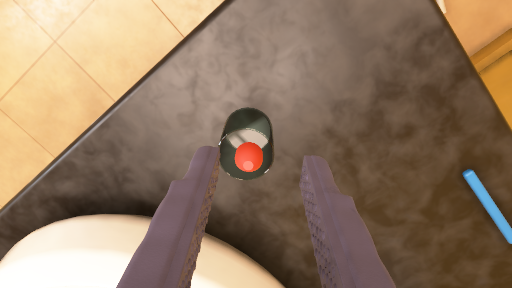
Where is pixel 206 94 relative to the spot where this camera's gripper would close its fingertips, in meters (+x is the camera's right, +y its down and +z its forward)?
(-0.074, -0.083, 0.322)

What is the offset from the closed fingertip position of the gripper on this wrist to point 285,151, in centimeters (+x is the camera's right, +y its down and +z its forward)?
(4.3, 0.1, 35.3)

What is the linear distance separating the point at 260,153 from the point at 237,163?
3.0 centimetres

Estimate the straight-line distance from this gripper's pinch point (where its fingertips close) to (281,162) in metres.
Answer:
0.362

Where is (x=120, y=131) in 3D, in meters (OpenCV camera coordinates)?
(-0.206, -0.019, 0.512)

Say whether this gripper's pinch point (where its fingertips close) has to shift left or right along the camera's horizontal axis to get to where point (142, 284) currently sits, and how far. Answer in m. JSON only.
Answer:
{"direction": "left", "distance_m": 0.029}

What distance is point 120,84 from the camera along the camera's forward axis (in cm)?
153.7

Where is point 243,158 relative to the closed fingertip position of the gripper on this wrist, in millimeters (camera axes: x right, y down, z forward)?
(-17, 6, 222)

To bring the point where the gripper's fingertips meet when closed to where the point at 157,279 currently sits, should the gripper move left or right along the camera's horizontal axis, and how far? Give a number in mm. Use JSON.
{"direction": "left", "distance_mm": 26}

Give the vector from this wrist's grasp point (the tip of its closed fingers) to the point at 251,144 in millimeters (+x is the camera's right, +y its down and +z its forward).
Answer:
(-8, -10, 239)

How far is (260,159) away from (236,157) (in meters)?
0.029

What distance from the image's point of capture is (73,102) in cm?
157.1

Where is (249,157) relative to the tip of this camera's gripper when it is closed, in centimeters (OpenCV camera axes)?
(-1.0, 0.5, 22.2)

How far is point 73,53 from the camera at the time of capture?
148.9cm

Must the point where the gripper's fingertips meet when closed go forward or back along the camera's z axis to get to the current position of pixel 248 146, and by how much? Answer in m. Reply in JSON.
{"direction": "forward", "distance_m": 0.232}

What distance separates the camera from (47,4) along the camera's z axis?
55.78 inches

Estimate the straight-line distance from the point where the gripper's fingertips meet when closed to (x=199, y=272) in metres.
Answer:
0.338

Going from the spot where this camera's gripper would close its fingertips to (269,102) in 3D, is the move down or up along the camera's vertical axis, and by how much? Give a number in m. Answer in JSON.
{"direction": "up", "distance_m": 0.072}

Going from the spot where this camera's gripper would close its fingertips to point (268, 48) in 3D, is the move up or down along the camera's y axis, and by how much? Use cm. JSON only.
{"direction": "up", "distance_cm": 14.3}

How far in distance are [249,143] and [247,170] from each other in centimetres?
3.5
